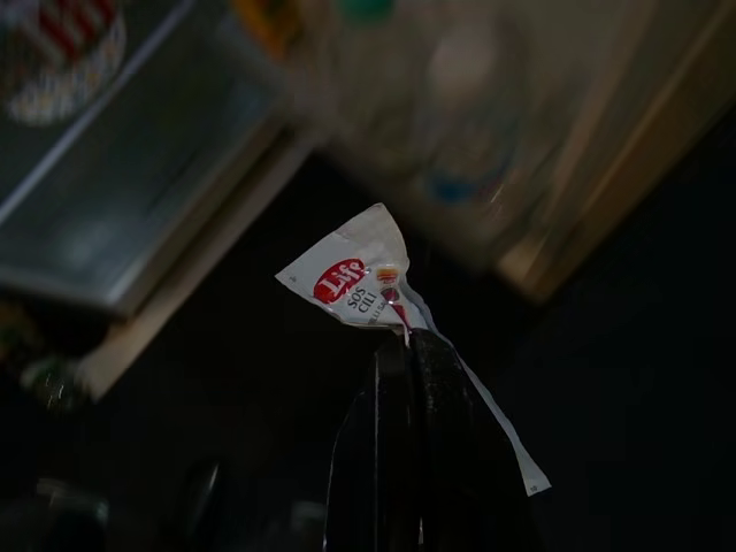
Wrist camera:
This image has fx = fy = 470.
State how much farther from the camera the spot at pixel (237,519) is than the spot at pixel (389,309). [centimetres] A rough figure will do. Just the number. 56
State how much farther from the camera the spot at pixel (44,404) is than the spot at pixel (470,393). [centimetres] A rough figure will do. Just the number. 69
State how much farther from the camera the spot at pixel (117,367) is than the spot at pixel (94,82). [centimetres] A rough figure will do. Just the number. 39
